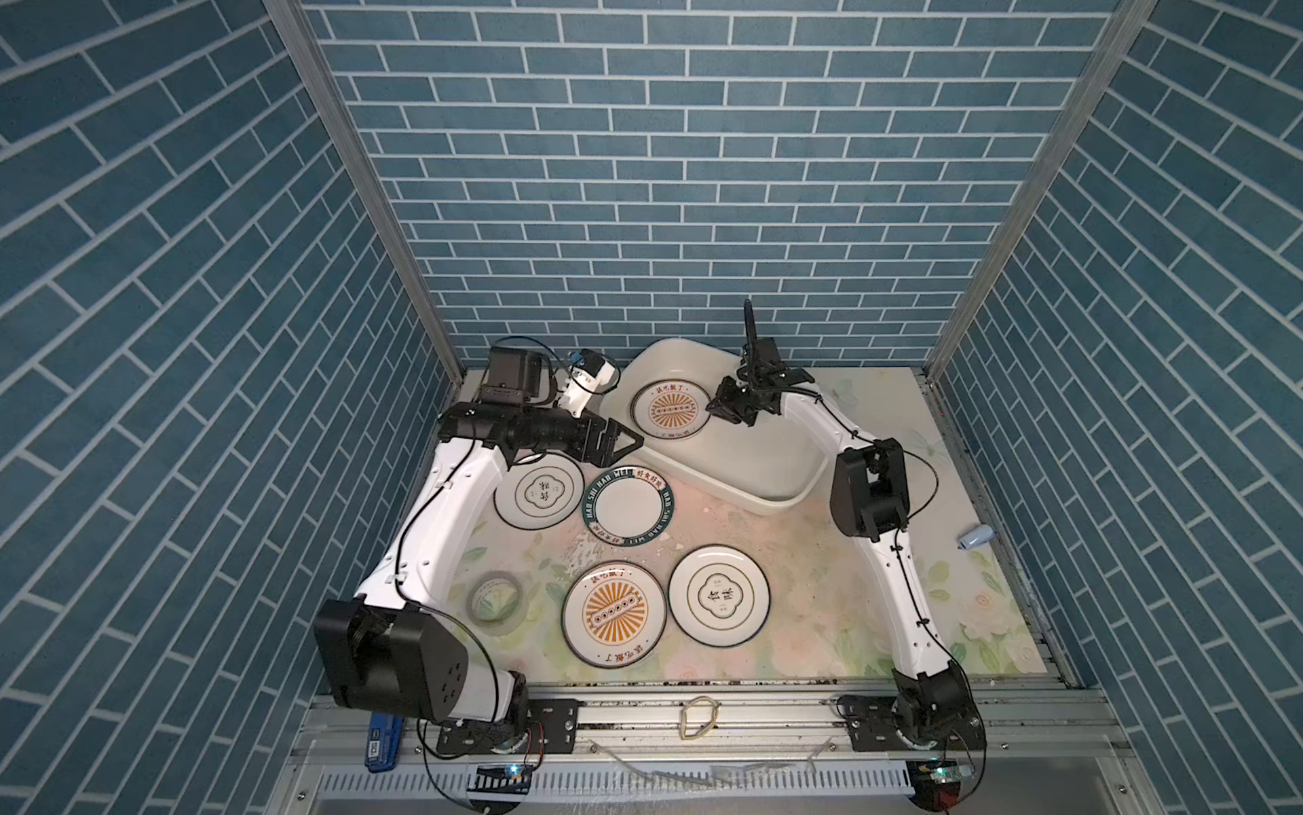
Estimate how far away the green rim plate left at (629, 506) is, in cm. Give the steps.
Edges: (599, 475), (659, 536)
True size ≈ 17.8 cm
Size in pixels = sqrt((659 - 599)^2 + (536 - 475)^2) = 86 px
Focal length ≈ 500 px
Distance from the camera = focal length * true size / size in pixels = 500 * 17.8 / 86 = 103.5 cm
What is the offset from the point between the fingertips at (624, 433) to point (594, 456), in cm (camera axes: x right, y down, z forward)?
-3.2, 2.8, -8.5
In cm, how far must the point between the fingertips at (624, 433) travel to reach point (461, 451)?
28.7
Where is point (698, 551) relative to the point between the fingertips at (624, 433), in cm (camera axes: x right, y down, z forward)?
12.1, 22.2, 14.7
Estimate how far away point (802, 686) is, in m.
0.82
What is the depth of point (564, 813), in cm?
68.7
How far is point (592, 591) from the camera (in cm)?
87.9
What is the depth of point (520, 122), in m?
0.84
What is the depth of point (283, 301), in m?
0.71
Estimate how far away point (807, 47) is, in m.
0.75
